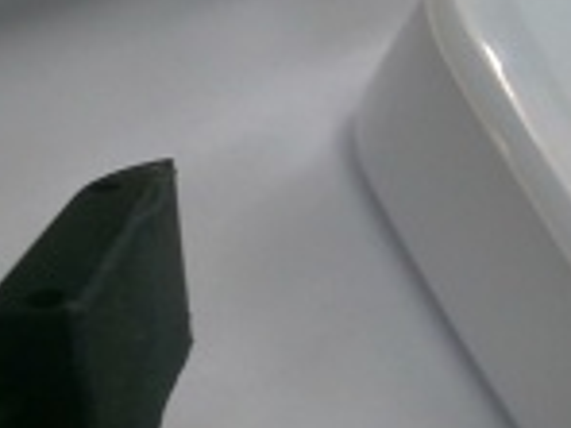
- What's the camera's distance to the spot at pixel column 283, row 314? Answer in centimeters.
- 19 centimeters.
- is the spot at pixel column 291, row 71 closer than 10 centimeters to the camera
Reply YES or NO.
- NO.
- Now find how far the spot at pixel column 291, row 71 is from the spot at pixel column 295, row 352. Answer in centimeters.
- 7 centimeters.
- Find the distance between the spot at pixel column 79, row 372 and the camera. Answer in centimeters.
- 8 centimeters.
